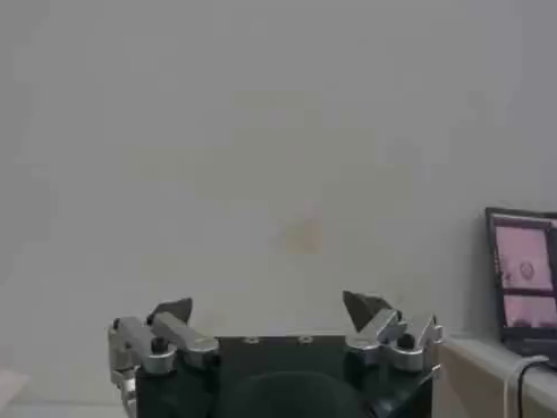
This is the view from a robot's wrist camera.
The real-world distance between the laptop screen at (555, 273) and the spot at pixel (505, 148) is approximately 25.7 cm.
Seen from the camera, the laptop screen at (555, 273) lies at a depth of 74.4 cm.
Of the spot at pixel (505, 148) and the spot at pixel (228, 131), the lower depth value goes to the spot at pixel (228, 131).
